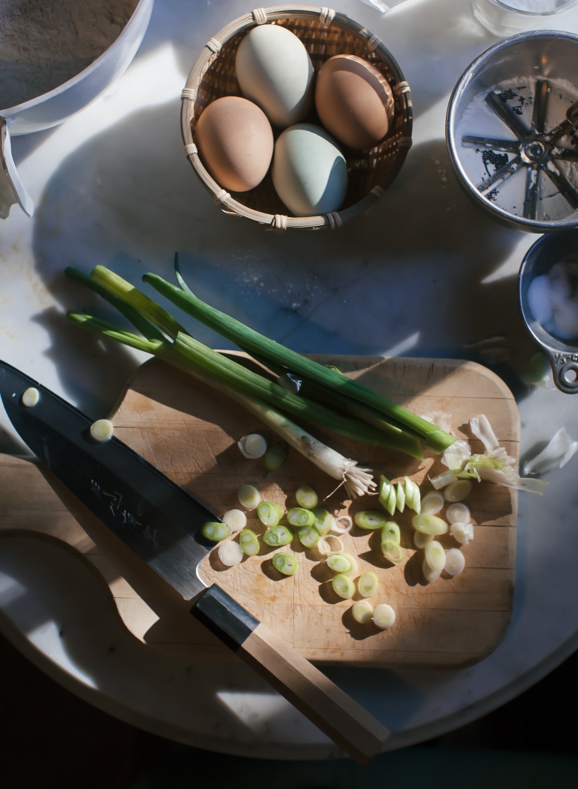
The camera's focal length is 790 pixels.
The surface at column 282, row 413 is how far from the camera?
Maybe 0.478m.
What's the 3D distance the white egg at column 275, row 73 to the woven bamboo basket at column 319, row 48?
Looks like 0.048m.
At what distance from the camera does the white egg at column 275, row 73 appear?
Looks like 0.457m.
Find the distance between the brown egg at column 235, row 143 and the knife handle at column 292, row 675.
Around 0.292m.
How much extra distance from the camera does the surface at column 66, row 322 have compared with the knife handle at column 292, row 675?
Around 0.094m deeper.
what depth is the brown egg at column 235, row 143 at
0.448m or so.
Camera distance of the woven bamboo basket?
Its depth is about 0.487m.
Estimate depth: the surface at column 439, row 533.
0.463m from the camera.
